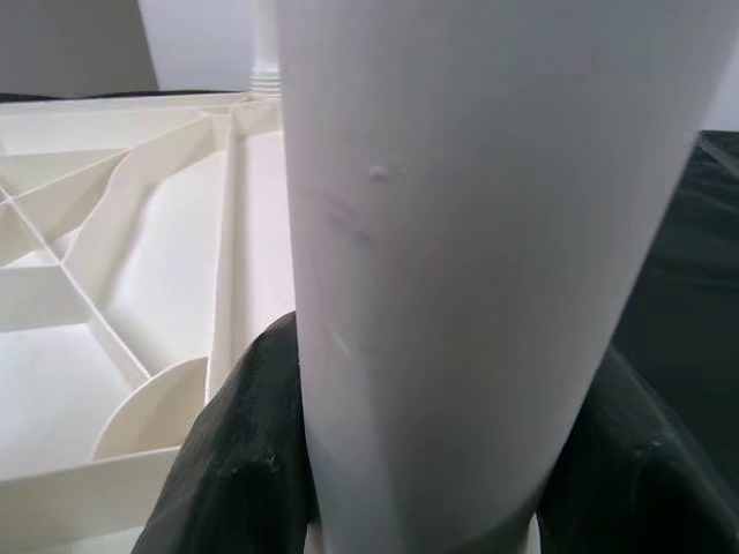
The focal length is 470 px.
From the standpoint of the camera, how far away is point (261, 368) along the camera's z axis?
6.5cm

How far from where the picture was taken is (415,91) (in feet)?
0.160

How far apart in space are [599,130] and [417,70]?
2.1cm

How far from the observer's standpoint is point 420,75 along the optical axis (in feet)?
0.157

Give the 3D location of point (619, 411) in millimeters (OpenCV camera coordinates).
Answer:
(31, 17, 57)

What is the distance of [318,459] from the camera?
6.2 cm

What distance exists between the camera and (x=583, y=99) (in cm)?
4.8

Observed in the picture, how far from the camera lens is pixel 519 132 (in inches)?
1.91

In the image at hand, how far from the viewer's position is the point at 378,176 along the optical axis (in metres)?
0.053

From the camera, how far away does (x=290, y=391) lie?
62 mm

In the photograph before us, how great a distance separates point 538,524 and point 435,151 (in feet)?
0.174

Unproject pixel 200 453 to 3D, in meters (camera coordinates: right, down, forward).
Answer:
(-0.021, 0.022, 0.057)

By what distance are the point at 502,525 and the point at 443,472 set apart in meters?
0.013

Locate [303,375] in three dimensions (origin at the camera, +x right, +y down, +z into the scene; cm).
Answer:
(-0.9, 1.4, 6.2)

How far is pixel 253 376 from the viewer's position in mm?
64

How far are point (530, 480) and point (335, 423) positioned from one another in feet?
0.086
